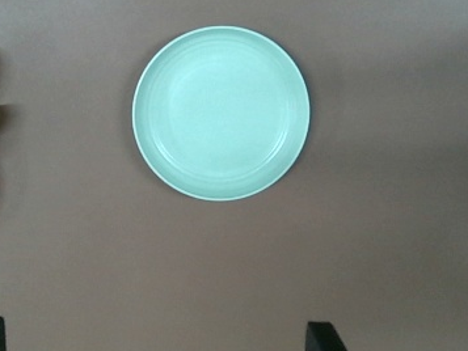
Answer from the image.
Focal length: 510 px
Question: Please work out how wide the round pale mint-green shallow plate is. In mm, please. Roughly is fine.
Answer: From the image, the width of the round pale mint-green shallow plate is estimated at 198mm.

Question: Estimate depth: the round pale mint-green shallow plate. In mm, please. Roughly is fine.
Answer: Looking through the camera, the round pale mint-green shallow plate is about 589mm away.

